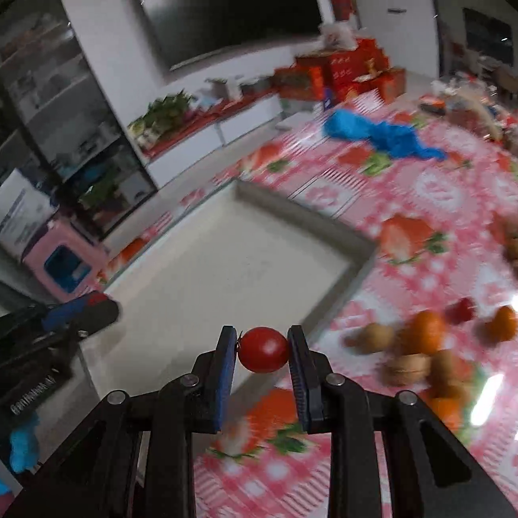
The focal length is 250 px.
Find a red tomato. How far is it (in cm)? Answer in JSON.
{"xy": [263, 351], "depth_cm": 10.8}
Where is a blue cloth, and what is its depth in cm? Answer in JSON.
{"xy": [396, 139], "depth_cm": 32.8}
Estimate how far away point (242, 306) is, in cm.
23.6
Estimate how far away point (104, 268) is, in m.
0.27
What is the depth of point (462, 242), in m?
0.21
